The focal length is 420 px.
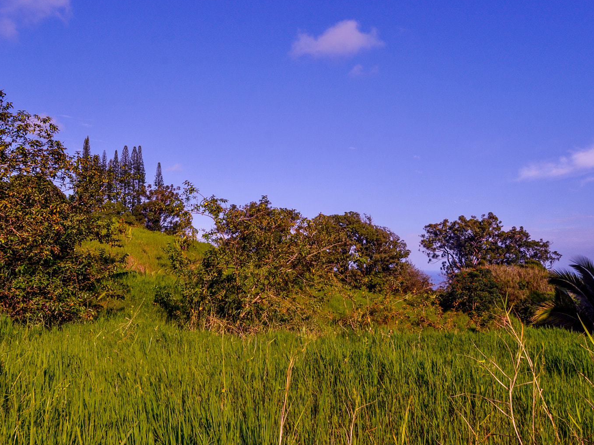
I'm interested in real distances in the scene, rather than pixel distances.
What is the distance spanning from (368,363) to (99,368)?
253cm

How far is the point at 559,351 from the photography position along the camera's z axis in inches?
201

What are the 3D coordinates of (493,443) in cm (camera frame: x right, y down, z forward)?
(114, 128, 246)

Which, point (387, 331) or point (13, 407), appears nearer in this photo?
point (13, 407)

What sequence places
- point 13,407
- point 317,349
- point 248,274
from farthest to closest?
point 248,274
point 317,349
point 13,407

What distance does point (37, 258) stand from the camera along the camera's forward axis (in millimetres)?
8149

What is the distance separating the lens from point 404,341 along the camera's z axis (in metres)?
5.22

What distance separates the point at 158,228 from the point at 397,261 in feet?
79.1

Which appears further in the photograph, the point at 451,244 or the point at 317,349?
the point at 451,244

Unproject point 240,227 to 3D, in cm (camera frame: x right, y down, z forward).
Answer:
(-124, 13, 923)

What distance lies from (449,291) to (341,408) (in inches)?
836

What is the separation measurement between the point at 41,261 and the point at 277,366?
21.7 ft

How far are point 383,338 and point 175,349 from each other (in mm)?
2548

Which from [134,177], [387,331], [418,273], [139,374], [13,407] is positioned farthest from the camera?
[418,273]

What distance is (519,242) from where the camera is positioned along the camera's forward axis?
40.8 meters

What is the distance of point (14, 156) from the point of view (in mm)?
8624

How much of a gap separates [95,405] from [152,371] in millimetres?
1049

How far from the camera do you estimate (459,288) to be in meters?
20.3

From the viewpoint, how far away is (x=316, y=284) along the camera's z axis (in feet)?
30.2

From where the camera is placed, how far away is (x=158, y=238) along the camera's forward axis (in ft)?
64.6

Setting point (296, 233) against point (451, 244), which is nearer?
point (296, 233)

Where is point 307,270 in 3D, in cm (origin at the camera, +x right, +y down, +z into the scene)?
(24, 108, 937)

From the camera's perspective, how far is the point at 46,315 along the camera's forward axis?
790 cm
